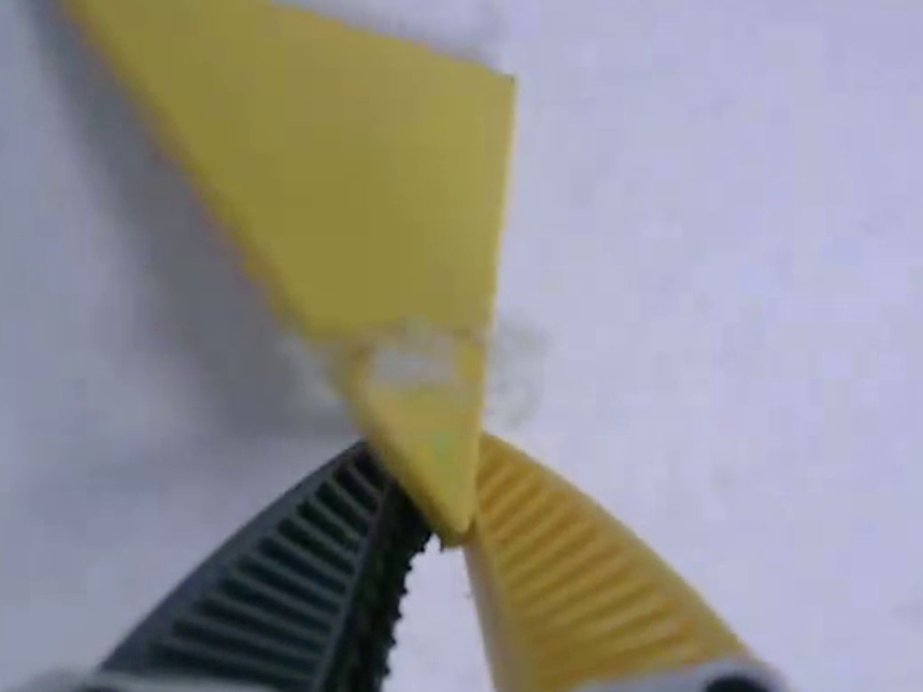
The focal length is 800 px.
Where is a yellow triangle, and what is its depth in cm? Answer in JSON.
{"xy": [347, 151], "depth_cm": 11.3}
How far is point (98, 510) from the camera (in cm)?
11.6
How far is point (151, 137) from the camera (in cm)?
11.7
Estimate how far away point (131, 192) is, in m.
0.116
